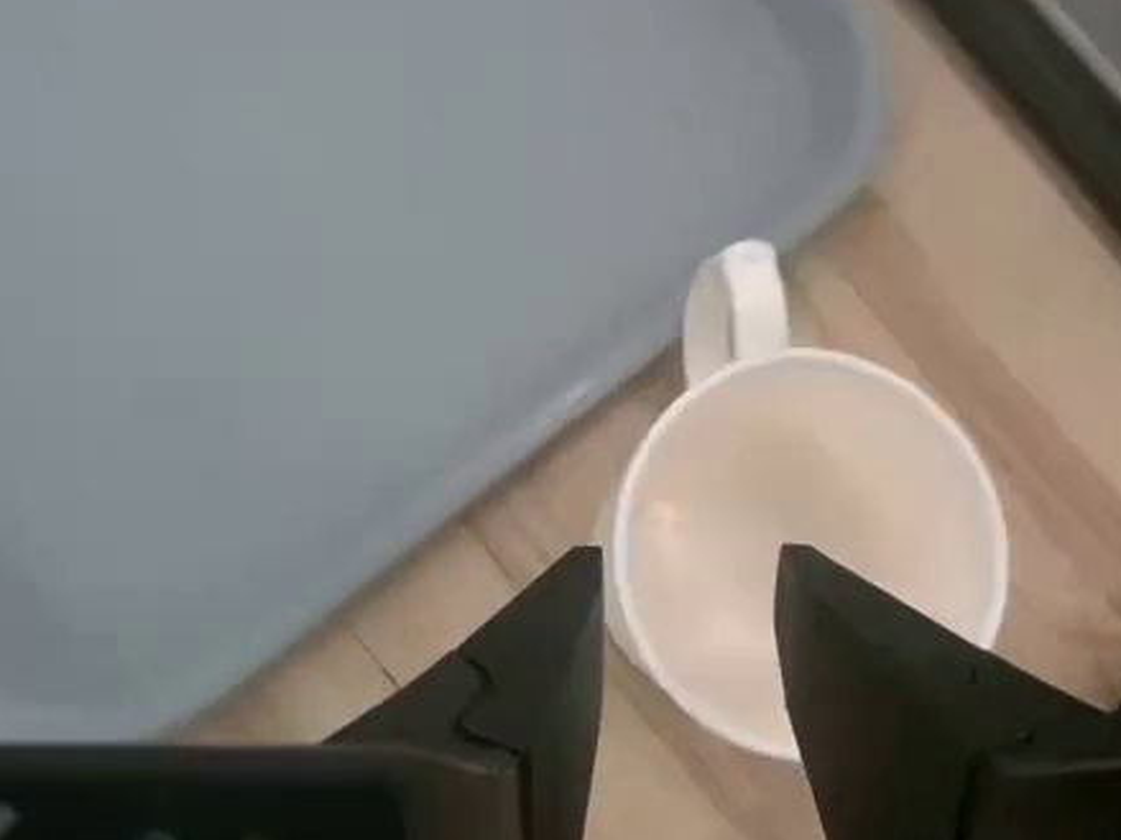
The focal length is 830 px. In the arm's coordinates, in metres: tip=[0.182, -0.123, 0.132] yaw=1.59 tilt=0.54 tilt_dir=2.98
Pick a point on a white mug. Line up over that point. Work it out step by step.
White mug: pixel (849, 445)
Spot straight below the gripper: (593, 573)
Error right in the picture ≈ 0.059 m
Error up in the picture ≈ 0.032 m
Picture right, in the arm's axes = (cos(yaw), sin(yaw)) = (cos(1.59), sin(1.59)) = (-0.019, 1.000)
Picture up, in the arm's axes = (-sin(yaw), cos(yaw)) = (-1.000, -0.019)
Move = error right · picture right + error up · picture up = 0.059 · (-0.019, 1.000) + 0.032 · (-1.000, -0.019) = (-0.033, 0.058) m
New position = tip + move = (0.182, -0.123) + (-0.033, 0.058) = (0.149, -0.065) m
Distance to move = √((-0.033)² + 0.058²) = 0.067 m
Lined up before moving (within 0.02 m)? 0.067 ≥ 0.02, so no
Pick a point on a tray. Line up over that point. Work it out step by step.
Tray: pixel (254, 233)
Spot straight below the gripper: (593, 573)
Error right in the picture ≈ -0.110 m
Error up in the picture ≈ 0.107 m
Picture right, in the arm's axes = (cos(yaw), sin(yaw)) = (cos(1.59), sin(1.59)) = (-0.019, 1.000)
Picture up, in the arm's axes = (-sin(yaw), cos(yaw)) = (-1.000, -0.019)
Move = error right · picture right + error up · picture up = -0.110 · (-0.019, 1.000) + 0.107 · (-1.000, -0.019) = (-0.105, -0.112) m
New position = tip + move = (0.182, -0.123) + (-0.105, -0.112) = (0.077, -0.235) m
Distance to move = √((-0.105)² + (-0.112)²) = 0.154 m
Lined up before moving (within 0.02 m)? 0.154 ≥ 0.02, so no
